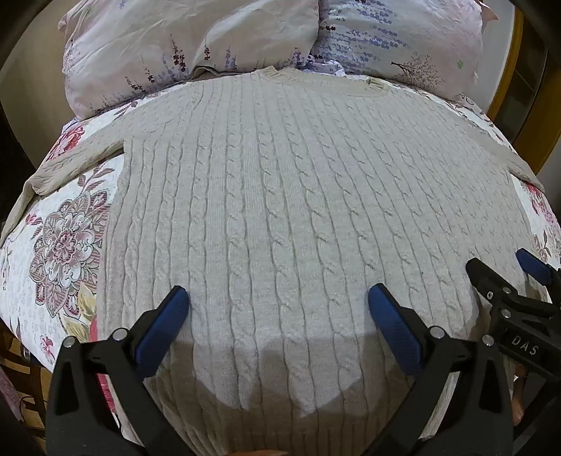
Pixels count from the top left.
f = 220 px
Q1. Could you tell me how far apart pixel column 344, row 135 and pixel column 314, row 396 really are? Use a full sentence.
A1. The actual distance between pixel column 344, row 135 and pixel column 314, row 396 is close to 203 mm.

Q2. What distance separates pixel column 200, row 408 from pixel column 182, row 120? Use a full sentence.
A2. The Euclidean distance from pixel column 200, row 408 to pixel column 182, row 120 measures 261 mm.

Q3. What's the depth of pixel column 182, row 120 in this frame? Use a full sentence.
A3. As far as I can tell, pixel column 182, row 120 is 205 mm from the camera.

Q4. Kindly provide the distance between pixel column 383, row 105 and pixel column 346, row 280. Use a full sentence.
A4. The distance of pixel column 383, row 105 from pixel column 346, row 280 is about 262 mm.

